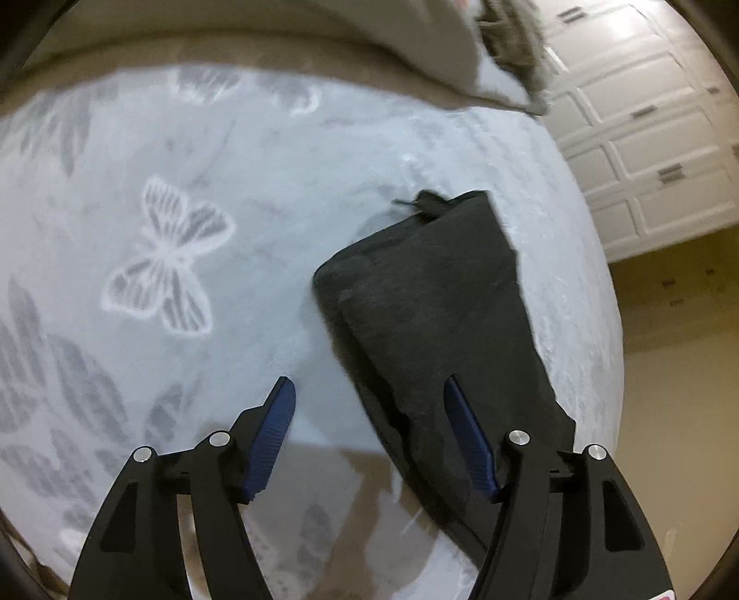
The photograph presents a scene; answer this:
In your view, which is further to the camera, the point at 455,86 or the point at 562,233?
the point at 562,233

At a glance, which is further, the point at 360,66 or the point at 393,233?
the point at 360,66

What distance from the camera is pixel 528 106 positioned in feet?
2.356

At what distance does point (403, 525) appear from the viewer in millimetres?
136

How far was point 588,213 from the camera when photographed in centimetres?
101.1

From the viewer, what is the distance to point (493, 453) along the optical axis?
0.219ft

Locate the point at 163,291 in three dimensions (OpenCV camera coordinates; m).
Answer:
(-0.085, -0.008, 0.094)

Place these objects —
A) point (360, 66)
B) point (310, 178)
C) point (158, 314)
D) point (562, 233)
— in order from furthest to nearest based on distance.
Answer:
point (562, 233) → point (360, 66) → point (310, 178) → point (158, 314)

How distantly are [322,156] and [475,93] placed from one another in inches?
16.21

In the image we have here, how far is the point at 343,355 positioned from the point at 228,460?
0.081 meters

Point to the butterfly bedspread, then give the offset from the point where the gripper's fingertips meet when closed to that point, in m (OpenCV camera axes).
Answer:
[152, 258], offset (-0.092, -0.056, -0.037)

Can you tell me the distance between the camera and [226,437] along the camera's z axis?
0.072 metres

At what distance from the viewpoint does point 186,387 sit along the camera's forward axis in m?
0.093

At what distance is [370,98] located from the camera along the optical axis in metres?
0.210

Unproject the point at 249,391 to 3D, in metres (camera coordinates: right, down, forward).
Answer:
(-0.051, 0.034, 0.109)

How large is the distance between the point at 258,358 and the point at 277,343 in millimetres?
12

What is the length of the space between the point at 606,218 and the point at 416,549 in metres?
2.228

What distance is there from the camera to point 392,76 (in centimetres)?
24.8
